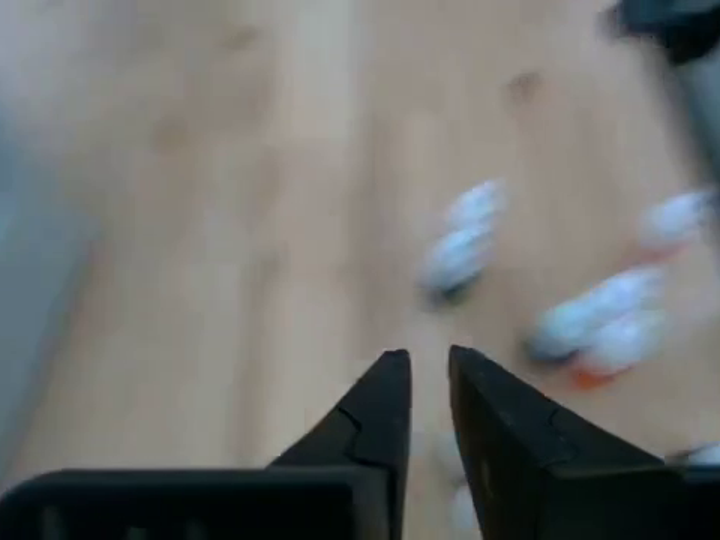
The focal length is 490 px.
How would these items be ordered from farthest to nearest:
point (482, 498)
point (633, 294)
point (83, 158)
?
point (83, 158)
point (633, 294)
point (482, 498)

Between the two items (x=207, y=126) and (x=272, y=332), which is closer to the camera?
(x=272, y=332)

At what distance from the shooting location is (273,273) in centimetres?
22.7

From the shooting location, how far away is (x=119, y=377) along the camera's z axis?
0.673 feet

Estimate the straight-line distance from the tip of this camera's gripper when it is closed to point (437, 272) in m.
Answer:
0.09

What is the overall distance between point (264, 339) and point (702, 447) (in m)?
0.19

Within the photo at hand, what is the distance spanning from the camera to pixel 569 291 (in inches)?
8.73

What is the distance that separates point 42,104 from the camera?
0.28m

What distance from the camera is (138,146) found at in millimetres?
263

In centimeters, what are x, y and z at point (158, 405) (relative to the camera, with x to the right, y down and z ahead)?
(-8.2, 5.5, 20.0)

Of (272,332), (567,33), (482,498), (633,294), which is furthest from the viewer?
(567,33)

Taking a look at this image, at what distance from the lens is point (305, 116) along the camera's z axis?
273 mm

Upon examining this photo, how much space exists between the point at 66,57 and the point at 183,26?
70mm

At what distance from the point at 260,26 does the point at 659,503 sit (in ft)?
1.09

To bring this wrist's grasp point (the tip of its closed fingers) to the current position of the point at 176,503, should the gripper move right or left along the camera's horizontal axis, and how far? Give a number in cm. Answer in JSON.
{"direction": "left", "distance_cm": 2.8}

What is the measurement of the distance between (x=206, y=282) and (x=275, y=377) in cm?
5.6

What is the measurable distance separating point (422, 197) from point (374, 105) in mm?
67

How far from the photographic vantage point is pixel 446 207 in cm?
24.4

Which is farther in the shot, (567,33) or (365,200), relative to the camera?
(567,33)

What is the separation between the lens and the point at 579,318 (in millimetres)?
171

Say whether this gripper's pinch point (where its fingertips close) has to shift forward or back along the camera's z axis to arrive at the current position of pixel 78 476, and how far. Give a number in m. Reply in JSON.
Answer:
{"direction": "back", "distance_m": 0.072}

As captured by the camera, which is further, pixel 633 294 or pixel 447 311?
pixel 447 311

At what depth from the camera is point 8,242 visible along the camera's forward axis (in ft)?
0.77

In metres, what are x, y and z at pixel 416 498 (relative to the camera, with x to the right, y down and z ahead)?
(0.021, 0.087, 0.182)

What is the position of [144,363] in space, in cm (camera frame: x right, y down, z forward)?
(-9.0, 4.0, 20.8)

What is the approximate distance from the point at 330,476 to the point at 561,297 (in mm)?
207

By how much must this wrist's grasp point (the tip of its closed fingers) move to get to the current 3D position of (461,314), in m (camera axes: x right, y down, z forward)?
(0.031, -0.001, 0.108)
